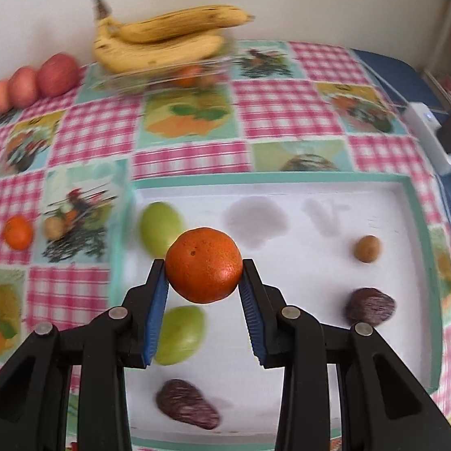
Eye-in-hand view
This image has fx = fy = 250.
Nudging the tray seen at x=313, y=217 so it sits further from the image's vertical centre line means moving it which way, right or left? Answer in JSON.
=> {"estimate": "right"}
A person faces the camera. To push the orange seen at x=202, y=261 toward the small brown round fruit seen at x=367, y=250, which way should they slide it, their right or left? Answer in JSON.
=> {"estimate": "left"}
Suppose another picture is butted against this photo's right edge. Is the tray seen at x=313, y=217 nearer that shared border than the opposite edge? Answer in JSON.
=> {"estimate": "yes"}
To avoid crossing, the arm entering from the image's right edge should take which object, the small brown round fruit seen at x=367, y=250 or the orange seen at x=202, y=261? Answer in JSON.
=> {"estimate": "the small brown round fruit"}
